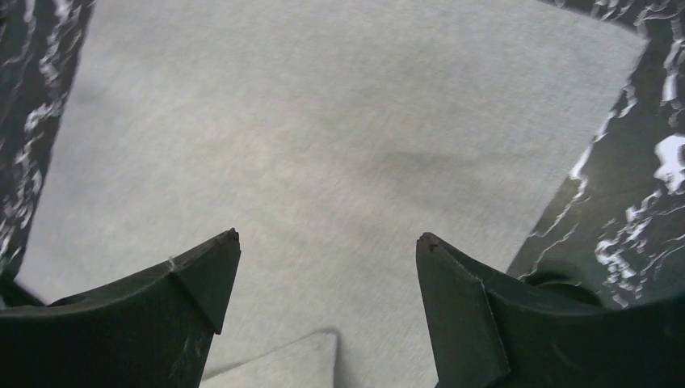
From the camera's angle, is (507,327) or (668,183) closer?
(507,327)

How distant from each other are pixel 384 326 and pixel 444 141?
167 millimetres

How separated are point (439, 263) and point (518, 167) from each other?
191 mm

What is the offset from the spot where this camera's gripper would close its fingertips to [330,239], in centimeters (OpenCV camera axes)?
(-0.3, 2.0, 16.9)

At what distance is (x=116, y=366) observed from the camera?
0.07 meters

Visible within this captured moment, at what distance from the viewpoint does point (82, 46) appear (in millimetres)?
394

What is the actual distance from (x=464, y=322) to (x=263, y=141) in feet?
0.91

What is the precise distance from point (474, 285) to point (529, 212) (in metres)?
0.21

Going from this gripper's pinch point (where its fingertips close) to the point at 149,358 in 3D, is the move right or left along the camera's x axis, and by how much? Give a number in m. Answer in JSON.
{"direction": "left", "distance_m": 0.037}

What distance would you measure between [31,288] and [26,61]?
0.939 ft

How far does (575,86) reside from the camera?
0.25m

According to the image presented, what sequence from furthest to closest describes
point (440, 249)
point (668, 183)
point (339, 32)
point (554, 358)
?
point (339, 32) → point (668, 183) → point (440, 249) → point (554, 358)

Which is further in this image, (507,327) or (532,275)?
(532,275)

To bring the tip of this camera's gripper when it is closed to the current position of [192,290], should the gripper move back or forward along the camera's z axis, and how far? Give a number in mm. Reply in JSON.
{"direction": "back", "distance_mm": 46}

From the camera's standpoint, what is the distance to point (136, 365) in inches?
2.97

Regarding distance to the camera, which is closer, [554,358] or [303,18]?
[554,358]

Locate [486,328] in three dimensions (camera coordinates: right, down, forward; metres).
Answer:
(0.032, 0.029, 0.078)

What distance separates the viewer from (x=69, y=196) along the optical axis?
41.9 cm

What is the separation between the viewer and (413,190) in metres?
0.29

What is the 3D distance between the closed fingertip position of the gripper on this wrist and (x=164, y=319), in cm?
7.3

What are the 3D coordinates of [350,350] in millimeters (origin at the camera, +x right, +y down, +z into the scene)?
(7, 140, 320)

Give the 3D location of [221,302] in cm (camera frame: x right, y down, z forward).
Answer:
(-4.4, 3.8, 12.7)

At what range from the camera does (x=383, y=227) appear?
0.992 feet

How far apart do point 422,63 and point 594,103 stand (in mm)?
128

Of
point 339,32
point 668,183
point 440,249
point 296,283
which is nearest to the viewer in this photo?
point 440,249

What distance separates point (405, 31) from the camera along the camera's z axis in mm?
284

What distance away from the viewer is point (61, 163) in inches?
16.50
